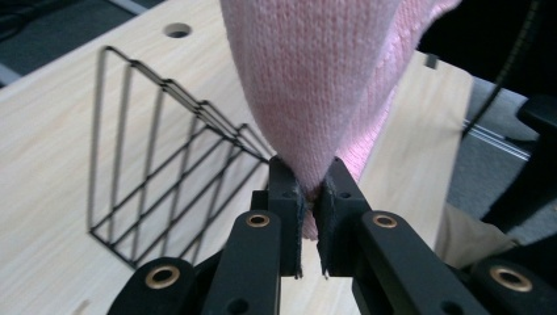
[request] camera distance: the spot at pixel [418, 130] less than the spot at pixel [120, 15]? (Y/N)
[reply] Y
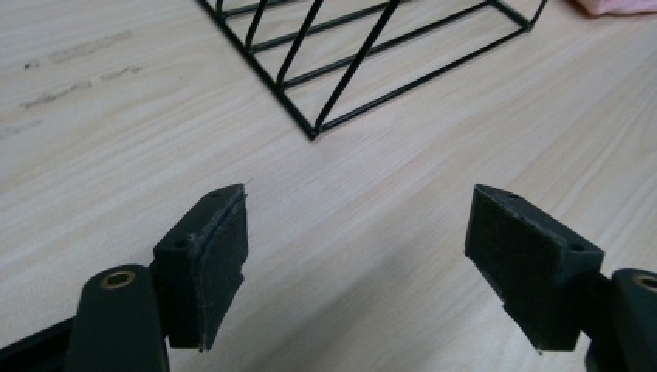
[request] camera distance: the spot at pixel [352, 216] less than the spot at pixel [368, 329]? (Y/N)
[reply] N
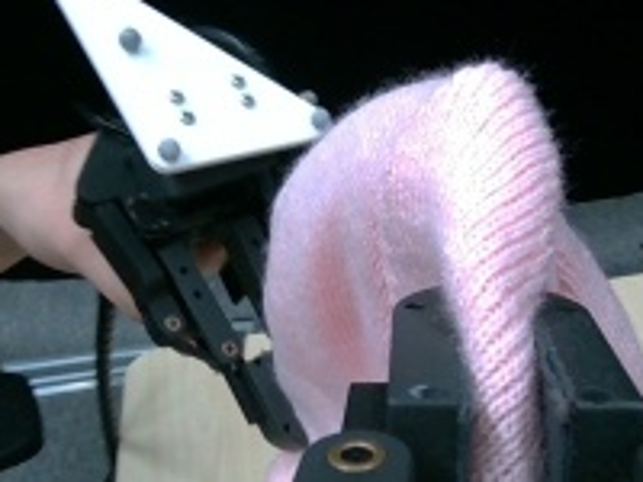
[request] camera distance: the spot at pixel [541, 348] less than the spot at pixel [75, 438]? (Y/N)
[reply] Y
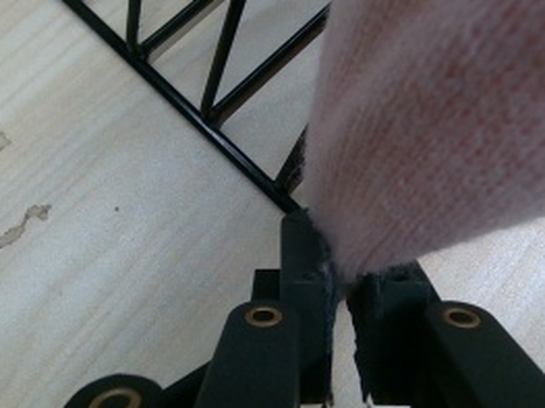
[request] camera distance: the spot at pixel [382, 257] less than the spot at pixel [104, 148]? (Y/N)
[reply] Y
